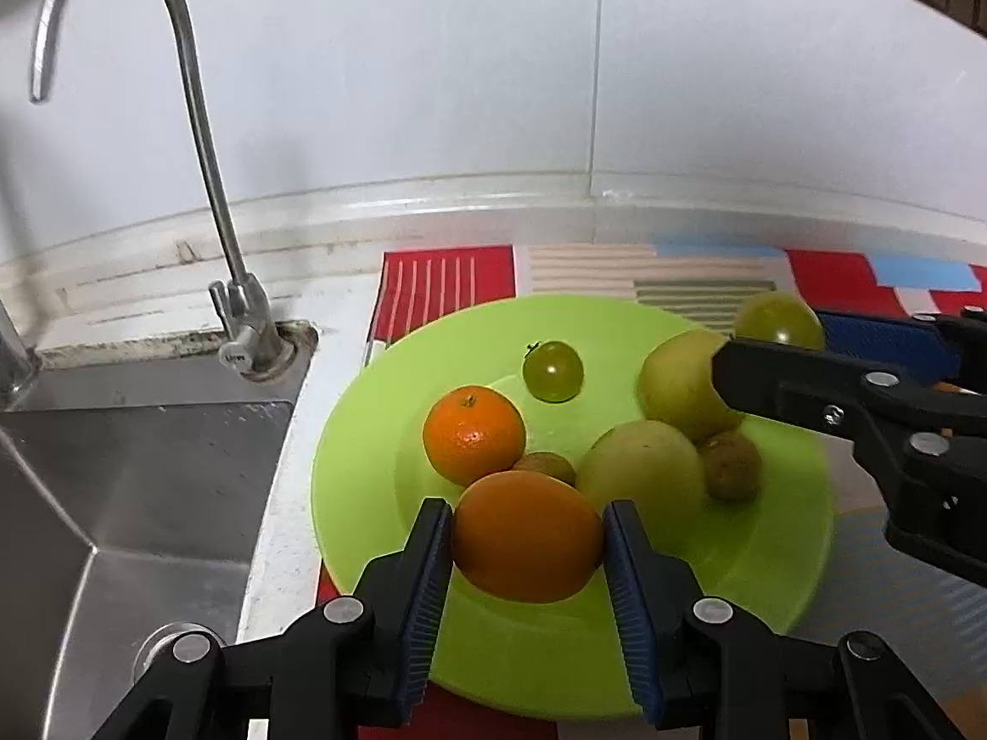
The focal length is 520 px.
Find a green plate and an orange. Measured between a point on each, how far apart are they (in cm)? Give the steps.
Green plate: pixel (530, 659), depth ≈ 14.7 cm
Orange: pixel (525, 533), depth ≈ 10.4 cm
Offset across the image ≈ 5.6 cm
Depth offset = 14.7 - 10.4 = 4.3 cm
Distance = √(offset across the image² + depth offset²) = √(5.6² + 4.3²) = 7.1 cm
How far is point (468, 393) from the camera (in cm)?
20.3
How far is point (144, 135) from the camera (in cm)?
26.9
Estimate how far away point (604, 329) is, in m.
0.27
